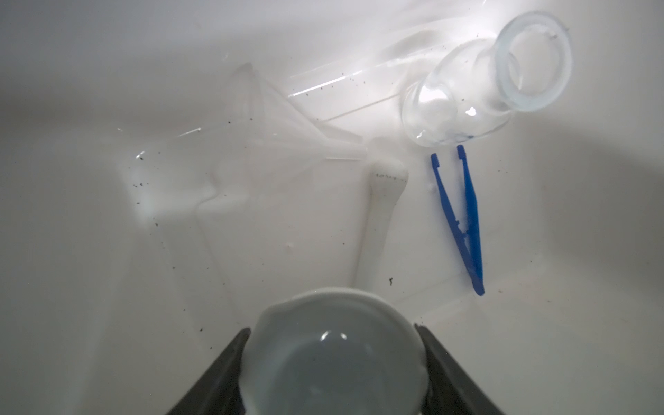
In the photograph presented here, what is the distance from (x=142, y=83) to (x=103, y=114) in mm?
29

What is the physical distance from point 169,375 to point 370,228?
17.3 centimetres

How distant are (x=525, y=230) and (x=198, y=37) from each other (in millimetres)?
273

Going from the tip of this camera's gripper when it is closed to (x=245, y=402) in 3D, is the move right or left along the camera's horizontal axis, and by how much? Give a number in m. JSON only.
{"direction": "left", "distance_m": 0.026}

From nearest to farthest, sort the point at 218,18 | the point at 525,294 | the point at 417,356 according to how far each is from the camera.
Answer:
the point at 417,356 → the point at 218,18 → the point at 525,294

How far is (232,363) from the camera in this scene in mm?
74

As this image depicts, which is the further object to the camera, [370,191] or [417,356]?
[370,191]

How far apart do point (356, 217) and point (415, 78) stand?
0.334ft

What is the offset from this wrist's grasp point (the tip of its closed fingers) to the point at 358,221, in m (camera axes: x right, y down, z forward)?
(0.020, -0.042, 0.076)

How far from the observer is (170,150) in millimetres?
150

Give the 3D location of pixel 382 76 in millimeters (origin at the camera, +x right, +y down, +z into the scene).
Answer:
(35, -85, 162)

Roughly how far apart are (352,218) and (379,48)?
0.11 meters

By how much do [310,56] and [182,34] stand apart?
0.08 m

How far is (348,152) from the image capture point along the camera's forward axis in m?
0.16

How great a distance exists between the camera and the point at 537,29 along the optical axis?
0.09 meters

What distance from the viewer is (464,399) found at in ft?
0.20

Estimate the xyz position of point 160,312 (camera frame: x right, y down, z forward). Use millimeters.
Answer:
(-119, 68, 161)

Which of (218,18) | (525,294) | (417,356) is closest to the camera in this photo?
(417,356)

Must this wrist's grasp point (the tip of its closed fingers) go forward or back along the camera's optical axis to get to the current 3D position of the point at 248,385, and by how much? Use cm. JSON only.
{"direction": "back", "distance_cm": 1.8}

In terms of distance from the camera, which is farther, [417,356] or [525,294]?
[525,294]

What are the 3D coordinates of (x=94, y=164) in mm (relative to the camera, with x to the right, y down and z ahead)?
(-150, -25, 146)

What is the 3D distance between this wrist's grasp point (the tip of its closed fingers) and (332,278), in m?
0.08

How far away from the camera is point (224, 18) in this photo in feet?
0.47

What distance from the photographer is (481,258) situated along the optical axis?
18.0 cm

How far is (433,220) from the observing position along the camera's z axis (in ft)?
0.59

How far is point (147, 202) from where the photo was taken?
0.15 m

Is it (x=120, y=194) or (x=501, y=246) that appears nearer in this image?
(x=120, y=194)
